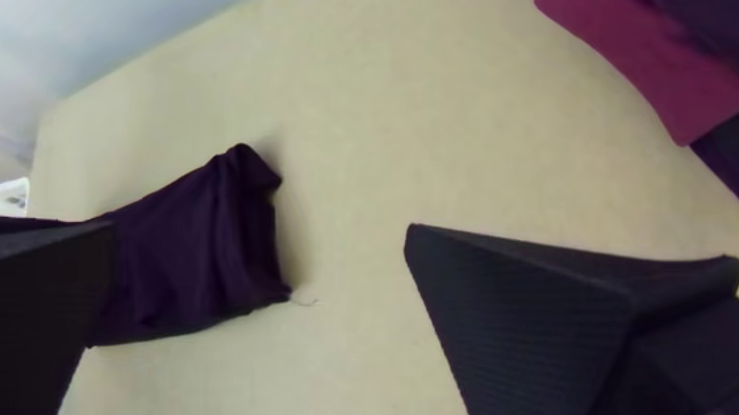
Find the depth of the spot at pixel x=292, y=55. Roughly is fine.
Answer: 17 in
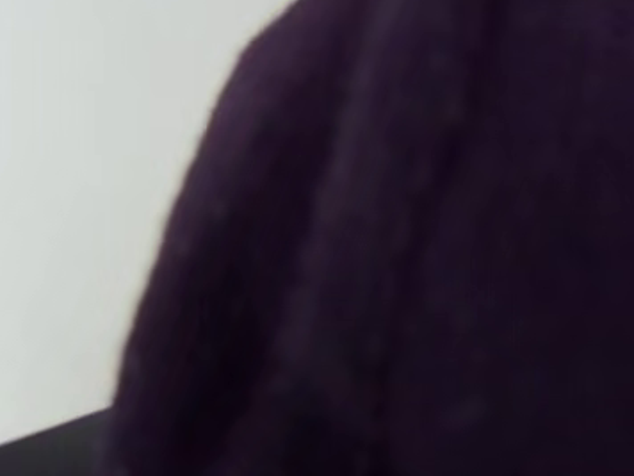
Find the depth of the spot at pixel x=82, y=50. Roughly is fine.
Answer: 12 in
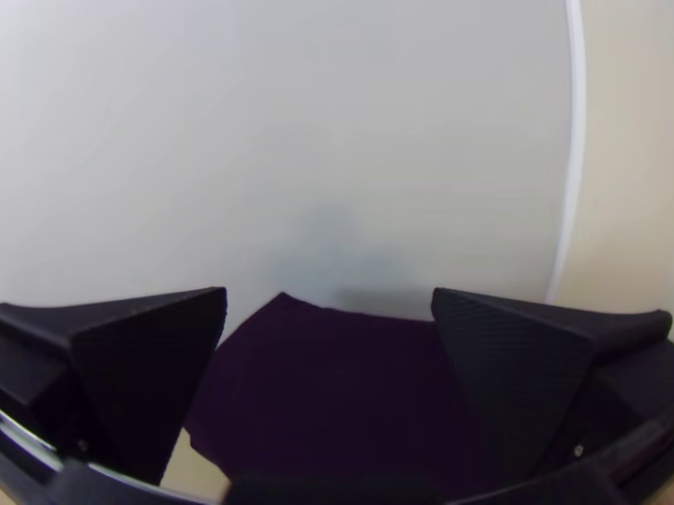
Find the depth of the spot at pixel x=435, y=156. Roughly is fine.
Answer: 14 in
